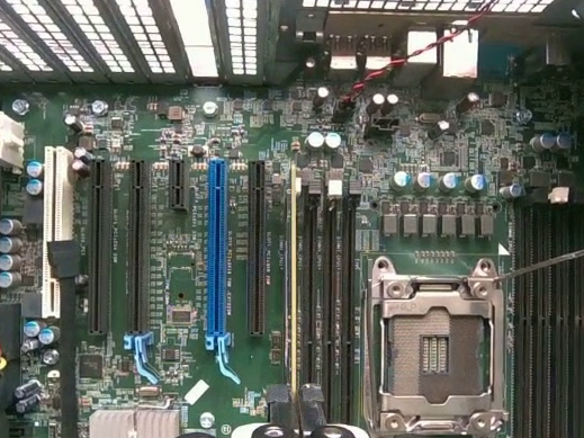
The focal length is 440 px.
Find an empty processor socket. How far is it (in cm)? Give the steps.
Pixel: (439, 350)
Edge pixels: (435, 433), (437, 277)
Size in the image = sqrt((437 - 435)^2 + (433 - 277)^2) = 156 px
Real size: about 8.3 cm
Distance from the camera = focal length * real size / size in the image = 440 * 8.3 / 156 = 23.4 cm
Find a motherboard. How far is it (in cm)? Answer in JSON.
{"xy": [179, 280], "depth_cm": 23.6}
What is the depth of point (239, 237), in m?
0.237
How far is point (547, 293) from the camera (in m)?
0.238
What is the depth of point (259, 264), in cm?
23.3
